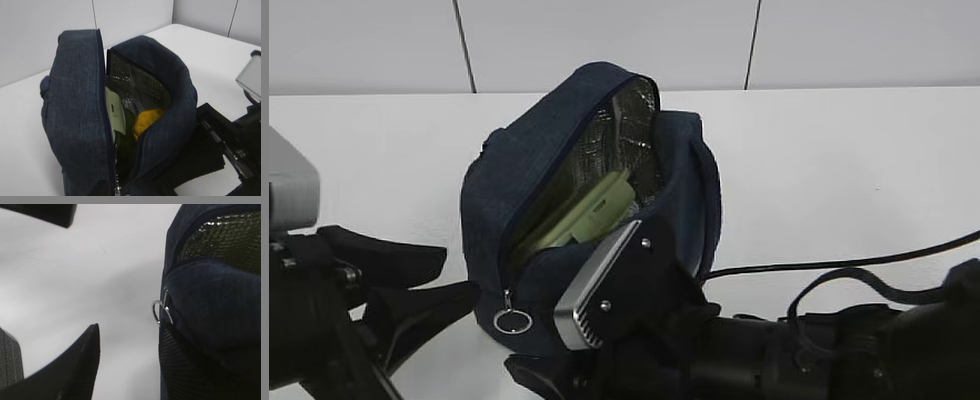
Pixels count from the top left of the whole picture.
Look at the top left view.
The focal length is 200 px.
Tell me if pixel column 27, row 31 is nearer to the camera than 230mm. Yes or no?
no
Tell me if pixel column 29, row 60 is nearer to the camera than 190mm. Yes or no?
no
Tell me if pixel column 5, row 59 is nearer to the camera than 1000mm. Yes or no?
yes
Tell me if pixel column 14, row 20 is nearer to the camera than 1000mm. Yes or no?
yes
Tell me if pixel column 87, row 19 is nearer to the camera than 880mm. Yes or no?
yes
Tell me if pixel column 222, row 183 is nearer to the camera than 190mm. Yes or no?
no
